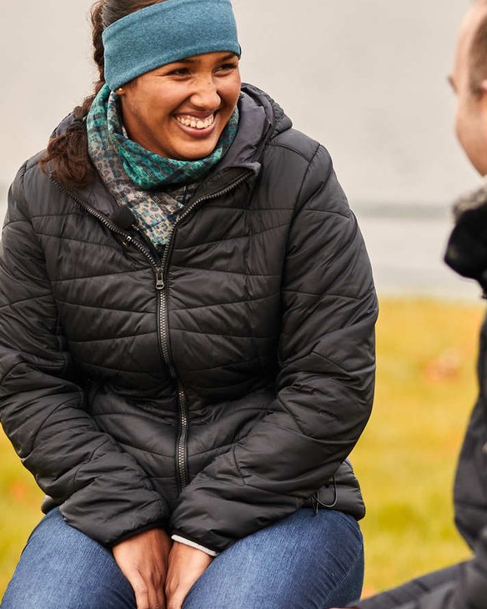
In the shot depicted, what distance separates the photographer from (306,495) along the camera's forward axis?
520cm

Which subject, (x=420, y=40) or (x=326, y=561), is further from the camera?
(x=420, y=40)

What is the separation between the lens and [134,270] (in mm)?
5292

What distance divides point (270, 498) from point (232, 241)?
20.1 inches

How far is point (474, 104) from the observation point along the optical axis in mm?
3790

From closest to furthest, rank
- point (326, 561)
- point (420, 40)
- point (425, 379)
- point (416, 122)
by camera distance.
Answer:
point (326, 561) < point (425, 379) < point (416, 122) < point (420, 40)

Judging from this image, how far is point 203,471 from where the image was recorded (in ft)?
17.3

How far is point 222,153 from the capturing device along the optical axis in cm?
530

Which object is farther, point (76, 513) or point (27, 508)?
point (27, 508)

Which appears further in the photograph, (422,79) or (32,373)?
(422,79)

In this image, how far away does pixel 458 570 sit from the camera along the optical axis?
4008mm

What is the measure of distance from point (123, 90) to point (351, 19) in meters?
37.5

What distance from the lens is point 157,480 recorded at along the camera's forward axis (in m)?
5.38

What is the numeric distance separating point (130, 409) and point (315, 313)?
48 centimetres

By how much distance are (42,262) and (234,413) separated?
0.48 meters

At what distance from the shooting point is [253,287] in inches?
206

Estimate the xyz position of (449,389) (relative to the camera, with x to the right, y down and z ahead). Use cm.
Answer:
(108, 44, 1455)

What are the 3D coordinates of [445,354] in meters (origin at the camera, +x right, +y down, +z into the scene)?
(1.13, 0.28, 15.47)

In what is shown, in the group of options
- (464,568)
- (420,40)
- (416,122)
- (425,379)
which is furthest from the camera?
(420,40)

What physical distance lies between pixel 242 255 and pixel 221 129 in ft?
0.86

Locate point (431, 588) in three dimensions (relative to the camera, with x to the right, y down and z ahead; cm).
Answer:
(28, 43, 417)

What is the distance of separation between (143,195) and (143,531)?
65 centimetres

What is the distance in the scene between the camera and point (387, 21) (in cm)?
4233
